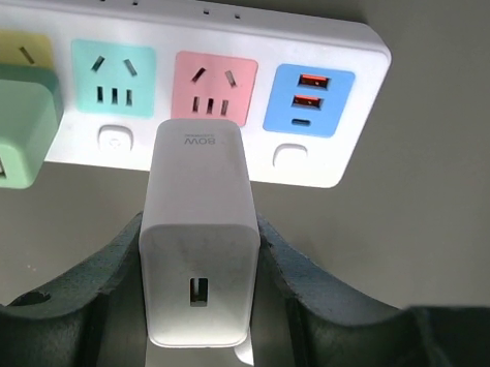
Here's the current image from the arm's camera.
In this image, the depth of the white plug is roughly 10 centimetres.
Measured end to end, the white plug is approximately 7 centimetres.
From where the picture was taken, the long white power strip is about 17 centimetres away.
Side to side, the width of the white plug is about 3 centimetres.
